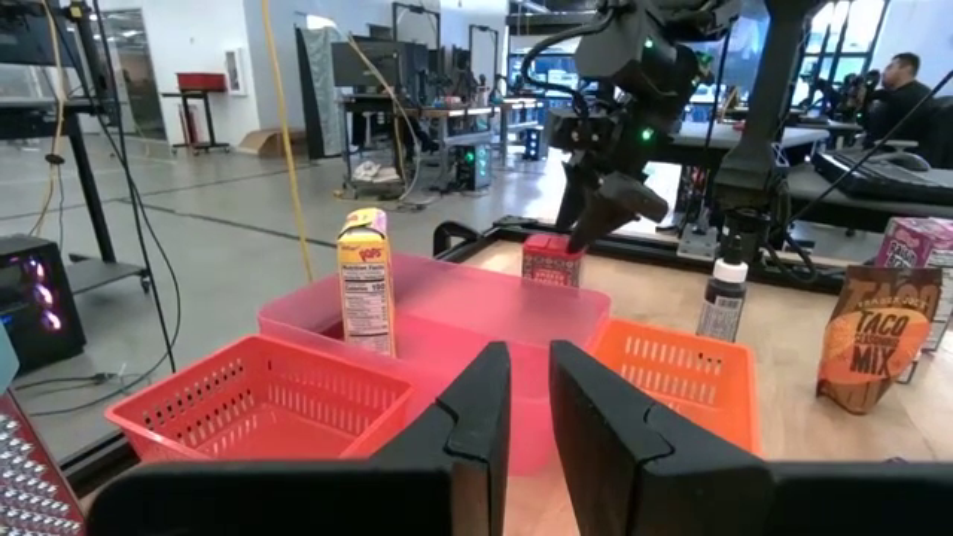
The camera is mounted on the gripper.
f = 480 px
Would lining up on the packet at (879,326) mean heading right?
yes
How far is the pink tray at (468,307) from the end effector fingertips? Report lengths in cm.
It's 41.3 cm.
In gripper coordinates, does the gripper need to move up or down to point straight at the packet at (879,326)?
It's down.
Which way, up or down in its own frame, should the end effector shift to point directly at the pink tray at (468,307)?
It's down in the gripper's frame.
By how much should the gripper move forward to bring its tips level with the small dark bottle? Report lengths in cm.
31.2 cm ahead.
